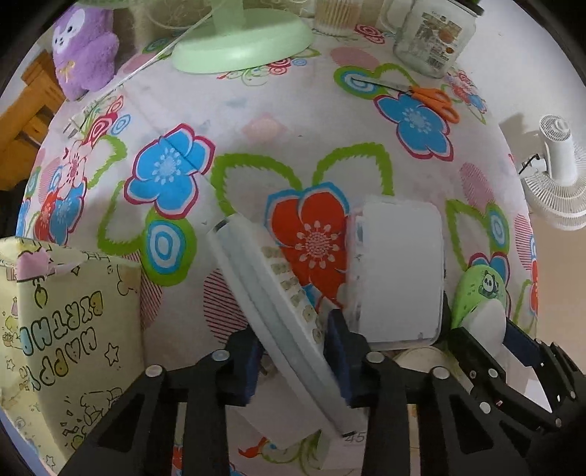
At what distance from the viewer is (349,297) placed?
0.387 ft

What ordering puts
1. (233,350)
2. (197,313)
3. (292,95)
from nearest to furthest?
(233,350), (197,313), (292,95)

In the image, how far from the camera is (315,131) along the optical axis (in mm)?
151

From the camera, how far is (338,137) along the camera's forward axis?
15.2cm

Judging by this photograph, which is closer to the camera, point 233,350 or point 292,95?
point 233,350

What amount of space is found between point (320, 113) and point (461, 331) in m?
0.190

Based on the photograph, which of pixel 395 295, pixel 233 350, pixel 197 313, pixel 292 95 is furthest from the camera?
pixel 292 95

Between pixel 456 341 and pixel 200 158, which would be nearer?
pixel 456 341

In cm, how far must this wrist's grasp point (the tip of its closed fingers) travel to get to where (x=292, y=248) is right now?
4.0

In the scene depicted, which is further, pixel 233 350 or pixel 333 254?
pixel 333 254

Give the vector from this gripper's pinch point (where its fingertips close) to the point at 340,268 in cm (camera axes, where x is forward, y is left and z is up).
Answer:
(0.8, -2.9, 2.7)

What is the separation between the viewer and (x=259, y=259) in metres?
0.090

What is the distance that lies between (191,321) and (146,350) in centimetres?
4.7

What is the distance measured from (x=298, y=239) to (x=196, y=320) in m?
0.083

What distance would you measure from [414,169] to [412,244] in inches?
3.14

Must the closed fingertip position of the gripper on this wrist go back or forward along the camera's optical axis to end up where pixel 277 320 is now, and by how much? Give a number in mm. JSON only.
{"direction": "back", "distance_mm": 42}

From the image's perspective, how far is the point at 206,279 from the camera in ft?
0.433

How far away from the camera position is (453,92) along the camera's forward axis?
0.177 m

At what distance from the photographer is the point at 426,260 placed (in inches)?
4.38

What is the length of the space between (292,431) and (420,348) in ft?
0.317

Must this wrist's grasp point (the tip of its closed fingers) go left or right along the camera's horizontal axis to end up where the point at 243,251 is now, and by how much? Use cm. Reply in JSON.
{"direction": "left", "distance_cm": 2.1}

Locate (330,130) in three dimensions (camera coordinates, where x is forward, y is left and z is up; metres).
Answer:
(0.152, -0.027, 0.096)

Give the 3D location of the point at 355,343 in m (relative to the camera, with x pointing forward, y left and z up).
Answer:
(0.086, -0.025, -0.036)

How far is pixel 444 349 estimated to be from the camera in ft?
0.428

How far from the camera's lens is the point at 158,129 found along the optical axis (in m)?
0.147

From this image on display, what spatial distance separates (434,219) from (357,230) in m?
0.052

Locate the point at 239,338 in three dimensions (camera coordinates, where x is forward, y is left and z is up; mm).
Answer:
(90, 24, -35)
